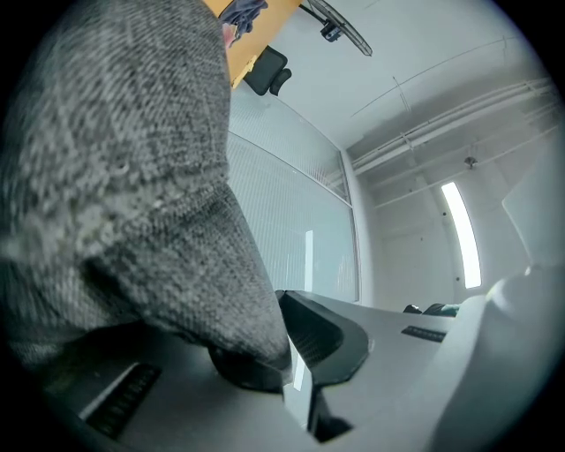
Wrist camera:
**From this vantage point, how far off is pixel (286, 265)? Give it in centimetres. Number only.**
77.5

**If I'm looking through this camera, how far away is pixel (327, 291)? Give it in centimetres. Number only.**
93.6

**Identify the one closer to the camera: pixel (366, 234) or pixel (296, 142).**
pixel (296, 142)

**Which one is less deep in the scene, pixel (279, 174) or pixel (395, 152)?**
pixel (279, 174)

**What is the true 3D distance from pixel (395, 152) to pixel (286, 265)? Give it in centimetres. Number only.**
215.6

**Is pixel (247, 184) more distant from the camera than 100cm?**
No.

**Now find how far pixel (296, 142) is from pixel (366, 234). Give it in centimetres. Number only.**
142.4

